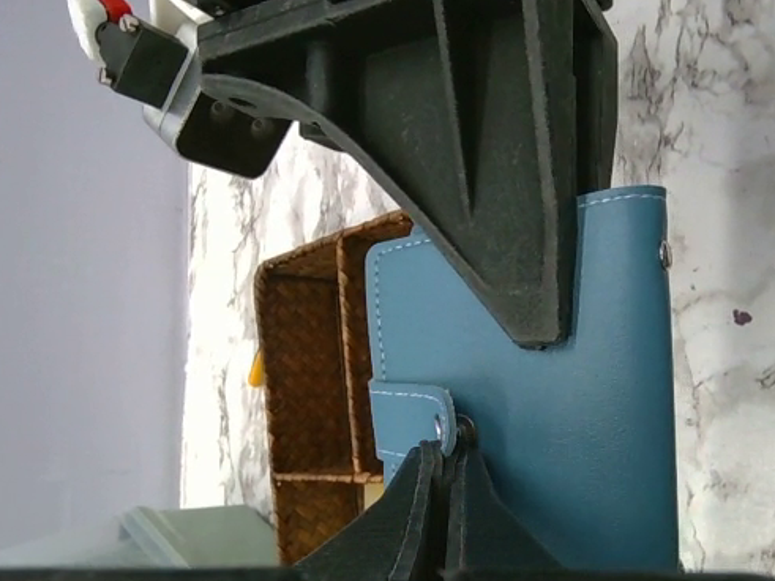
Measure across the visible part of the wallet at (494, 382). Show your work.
Actual size ≈ 7.8 cm
Endpoints: (369, 387), (671, 377)
Size in the image = √((671 - 369)² + (387 - 377)²) = 302 px
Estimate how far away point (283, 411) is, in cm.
44.5
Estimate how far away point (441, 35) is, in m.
0.13
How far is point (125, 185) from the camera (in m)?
0.61
